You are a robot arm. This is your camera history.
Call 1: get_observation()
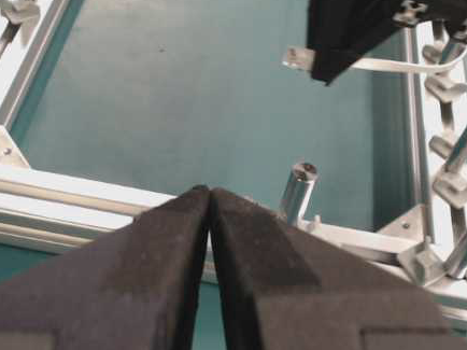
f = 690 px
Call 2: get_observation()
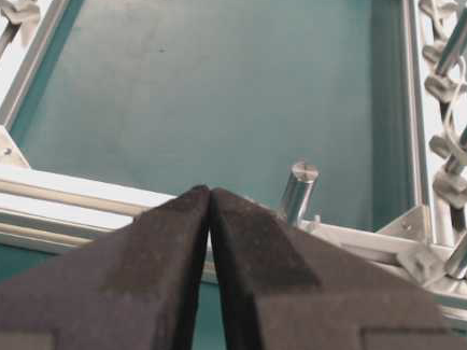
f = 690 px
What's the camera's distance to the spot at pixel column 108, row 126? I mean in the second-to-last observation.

422 mm or so.

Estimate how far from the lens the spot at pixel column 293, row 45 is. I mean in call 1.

Approximately 501 mm.

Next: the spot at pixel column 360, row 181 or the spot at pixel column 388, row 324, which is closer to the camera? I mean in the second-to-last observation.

The closer one is the spot at pixel column 388, row 324.

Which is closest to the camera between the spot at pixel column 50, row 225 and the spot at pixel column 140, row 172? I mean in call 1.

It looks like the spot at pixel column 50, row 225 is nearer.

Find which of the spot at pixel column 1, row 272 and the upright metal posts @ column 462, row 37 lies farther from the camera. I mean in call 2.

The upright metal posts @ column 462, row 37 is the farther one.

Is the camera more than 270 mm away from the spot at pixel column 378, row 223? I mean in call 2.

yes

